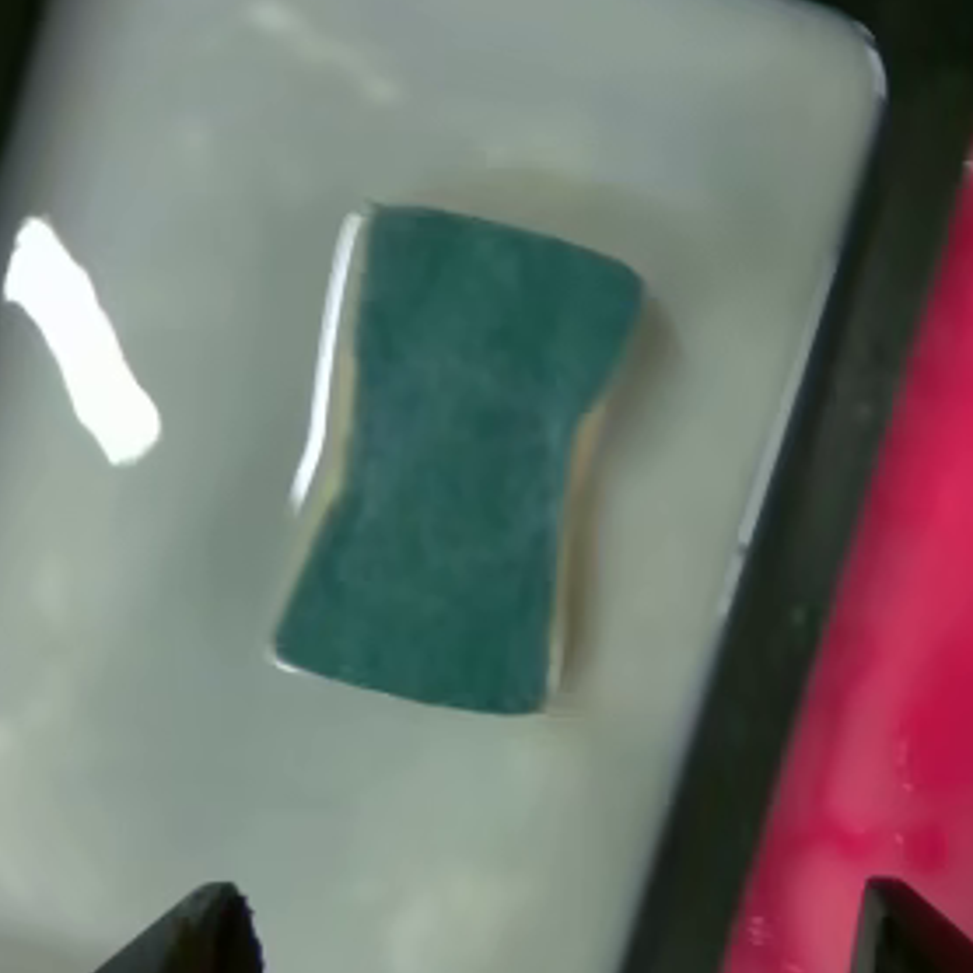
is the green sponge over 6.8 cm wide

No

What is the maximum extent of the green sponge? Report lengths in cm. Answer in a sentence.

Physically, the green sponge is about 8.9 cm in length.

